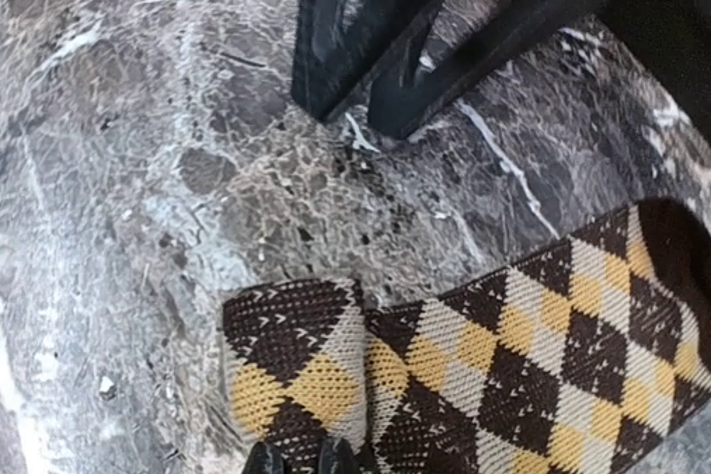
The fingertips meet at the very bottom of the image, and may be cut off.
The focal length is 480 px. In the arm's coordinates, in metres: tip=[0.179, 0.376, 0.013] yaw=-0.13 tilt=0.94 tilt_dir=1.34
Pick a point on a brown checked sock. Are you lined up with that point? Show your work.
Brown checked sock: at (494, 400)
Going straight down, the gripper lands at: (300, 463)
Error right in the image ≈ 0.052 m
Error up in the image ≈ 0.013 m
Image right, in the arm's axes = (cos(yaw), sin(yaw)) = (cos(-0.13), sin(-0.13)) = (0.992, -0.130)
Image up, in the arm's axes = (-sin(yaw), cos(yaw)) = (0.130, 0.992)
Move = error right · image right + error up · image up = 0.052 · (0.992, -0.130) + 0.013 · (0.130, 0.992) = (0.053, 0.006) m
Target = tip + move = (0.179, 0.376) + (0.053, 0.006) = (0.232, 0.382) m
Distance to move = √(0.053² + 0.006²) = 0.053 m
Lined up (within 0.02 m)? 0.053 ≥ 0.02, so no
